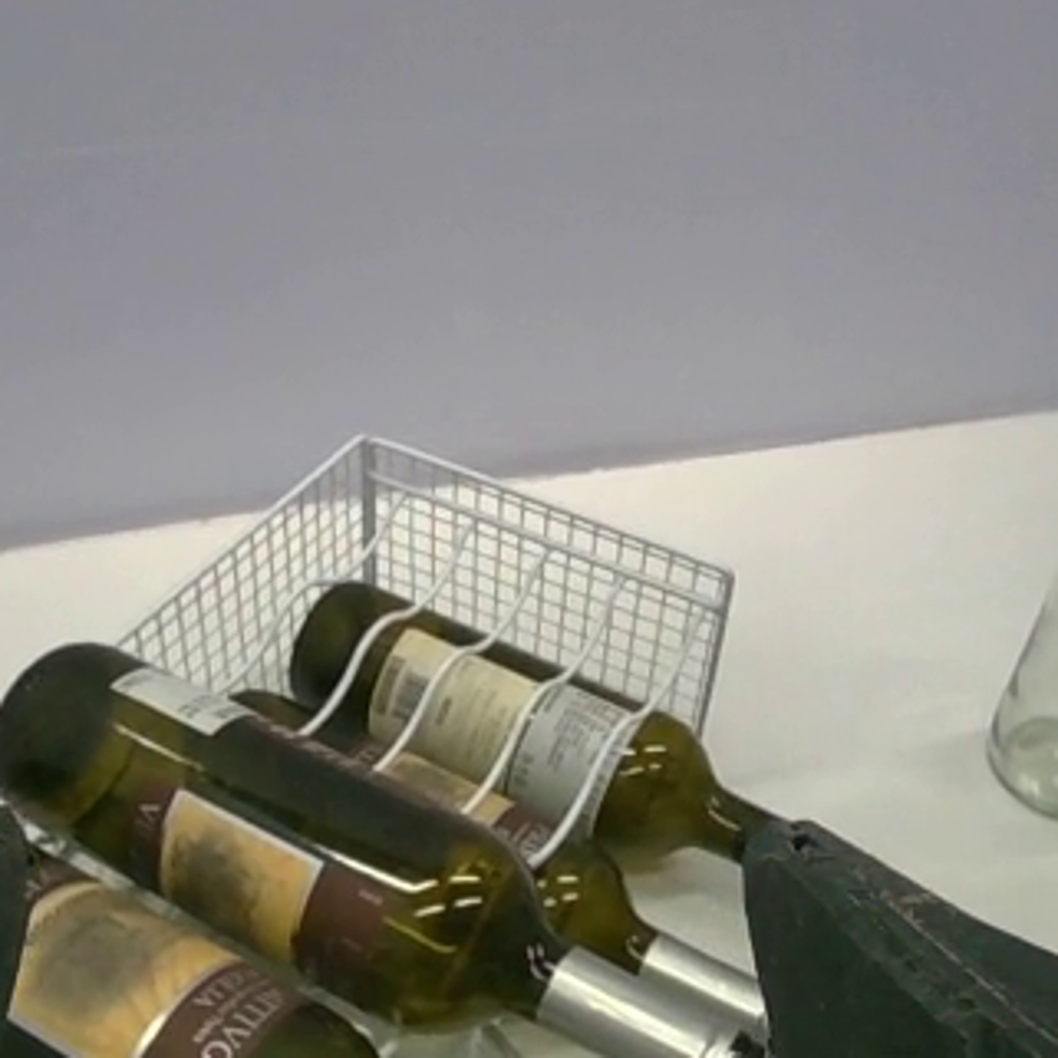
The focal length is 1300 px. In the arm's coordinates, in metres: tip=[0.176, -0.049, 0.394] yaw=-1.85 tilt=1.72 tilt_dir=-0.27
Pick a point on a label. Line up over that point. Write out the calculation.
Label: at (133, 997)
Where the gripper would land: below the image
Gap right in the image ~ -0.077 m
Gap up in the image ~ 0.117 m
Image right, in the arm's axes = (cos(yaw), sin(yaw)) = (cos(-1.85), sin(-1.85)) = (-0.276, -0.961)
Image up, in the arm's axes = (-sin(yaw), cos(yaw)) = (0.961, -0.276)
Move = gap right * image right + gap up * image up = -0.077 * (-0.276, -0.961) + 0.117 * (0.961, -0.276) = (0.134, 0.042) m
Goal = tip + move = (0.176, -0.049) + (0.134, 0.042) = (0.310, -0.007) m
Distance to move = sqrt(0.134**2 + 0.042**2) = 0.140 m
Already lined up (within 0.02 m)? 0.140 >= 0.02, so no
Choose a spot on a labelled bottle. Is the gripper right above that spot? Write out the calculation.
Labelled bottle: at (588, 901)
Where the gripper would land: below the image
Gap right in the image ~ 0.074 m
Gap up in the image ~ 0.245 m
Image right, in the arm's axes = (cos(yaw), sin(yaw)) = (cos(-1.85), sin(-1.85)) = (-0.276, -0.961)
Image up, in the arm's axes = (-sin(yaw), cos(yaw)) = (0.961, -0.276)
Move = gap right * image right + gap up * image up = 0.074 * (-0.276, -0.961) + 0.245 * (0.961, -0.276) = (0.215, -0.139) m
Goal = tip + move = (0.176, -0.049) + (0.215, -0.139) = (0.391, -0.188) m
Distance to move = sqrt(0.215**2 + (-0.139)**2) = 0.256 m
Lined up (within 0.02 m)? 0.256 >= 0.02, so no
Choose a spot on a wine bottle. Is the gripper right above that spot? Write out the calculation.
Wine bottle: at (169, 1049)
Where the gripper would land: below the image
Gap right in the image ~ -0.064 m
Gap up in the image ~ 0.101 m
Image right, in the arm's axes = (cos(yaw), sin(yaw)) = (cos(-1.85), sin(-1.85)) = (-0.276, -0.961)
Image up, in the arm's axes = (-sin(yaw), cos(yaw)) = (0.961, -0.276)
Move = gap right * image right + gap up * image up = -0.064 * (-0.276, -0.961) + 0.101 * (0.961, -0.276) = (0.115, 0.034) m
Goal = tip + move = (0.176, -0.049) + (0.115, 0.034) = (0.291, -0.015) m
Distance to move = sqrt(0.115**2 + 0.034**2) = 0.120 m
Lined up (within 0.02 m)? 0.120 >= 0.02, so no
